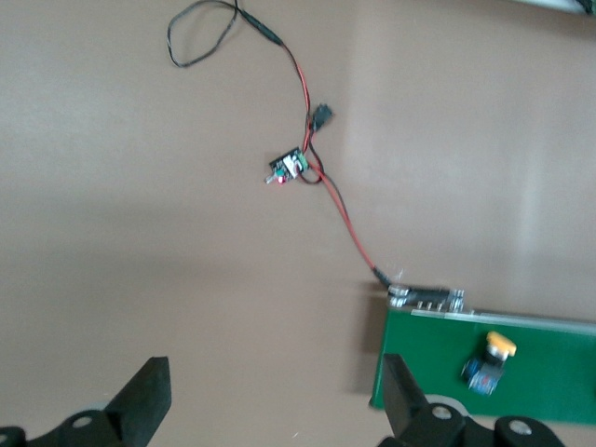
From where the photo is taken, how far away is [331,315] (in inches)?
22.14

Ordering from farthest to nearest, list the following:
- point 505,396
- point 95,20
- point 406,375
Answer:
point 505,396 → point 95,20 → point 406,375

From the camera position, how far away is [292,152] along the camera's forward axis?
1.689 ft

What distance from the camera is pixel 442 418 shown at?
0.101 meters

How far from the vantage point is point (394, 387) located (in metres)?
0.130

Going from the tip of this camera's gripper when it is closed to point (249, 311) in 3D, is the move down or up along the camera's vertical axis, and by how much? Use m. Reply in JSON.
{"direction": "down", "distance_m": 0.066}

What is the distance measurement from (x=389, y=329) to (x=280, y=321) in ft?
0.542

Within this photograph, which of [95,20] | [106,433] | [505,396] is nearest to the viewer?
[106,433]

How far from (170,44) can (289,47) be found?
0.533 ft

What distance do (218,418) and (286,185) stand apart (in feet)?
1.263

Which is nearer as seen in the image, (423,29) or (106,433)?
(106,433)

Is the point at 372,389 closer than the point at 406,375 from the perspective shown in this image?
No

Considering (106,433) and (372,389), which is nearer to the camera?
(106,433)

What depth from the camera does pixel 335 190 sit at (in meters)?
0.537

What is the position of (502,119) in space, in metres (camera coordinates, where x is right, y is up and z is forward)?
(0.303, 0.163, 0.539)

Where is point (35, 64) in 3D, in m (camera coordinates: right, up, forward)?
(-0.358, 0.220, 0.484)

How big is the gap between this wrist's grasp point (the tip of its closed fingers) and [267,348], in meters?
0.420

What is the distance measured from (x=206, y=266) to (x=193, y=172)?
0.458 feet

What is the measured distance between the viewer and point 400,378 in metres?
0.127

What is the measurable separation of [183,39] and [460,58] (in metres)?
0.396

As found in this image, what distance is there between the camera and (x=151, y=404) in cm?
13.1

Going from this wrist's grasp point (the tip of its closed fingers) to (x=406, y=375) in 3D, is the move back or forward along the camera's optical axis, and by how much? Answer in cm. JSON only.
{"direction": "back", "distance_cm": 3.5}

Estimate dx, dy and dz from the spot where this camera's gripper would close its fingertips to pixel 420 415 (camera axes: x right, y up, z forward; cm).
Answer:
(4.6, 0.7, -5.8)

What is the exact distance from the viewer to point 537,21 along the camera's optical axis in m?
0.524

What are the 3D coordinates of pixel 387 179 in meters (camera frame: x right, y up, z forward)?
(0.130, 0.072, 0.540)

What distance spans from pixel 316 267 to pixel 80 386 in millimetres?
406

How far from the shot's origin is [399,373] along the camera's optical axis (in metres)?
0.131
